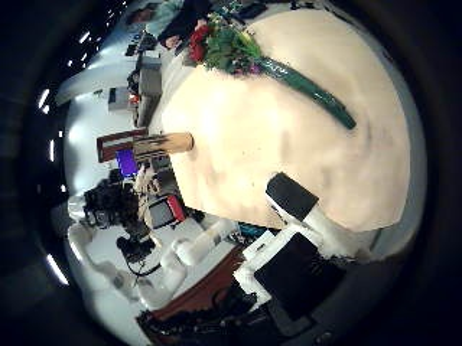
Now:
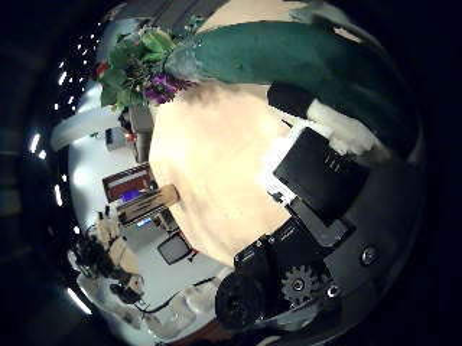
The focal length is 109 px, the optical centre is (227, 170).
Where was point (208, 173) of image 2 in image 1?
[238, 116]
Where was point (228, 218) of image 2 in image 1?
[245, 154]
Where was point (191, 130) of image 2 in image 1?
[232, 84]
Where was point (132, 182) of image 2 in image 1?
[126, 144]
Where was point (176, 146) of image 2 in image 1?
[210, 96]
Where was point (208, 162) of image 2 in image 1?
[241, 107]
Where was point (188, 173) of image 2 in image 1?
[215, 118]
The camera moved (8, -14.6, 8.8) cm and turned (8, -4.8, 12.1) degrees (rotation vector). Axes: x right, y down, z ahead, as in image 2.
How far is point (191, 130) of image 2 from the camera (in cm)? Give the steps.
Same point in image 1: (232, 84)
Lens distortion: too large to triangulate
Estimated depth ≈ 26.6 cm
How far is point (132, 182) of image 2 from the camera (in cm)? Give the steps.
Same point in image 1: (126, 144)
Lens distortion: too large to triangulate
Estimated depth ≈ 285.9 cm
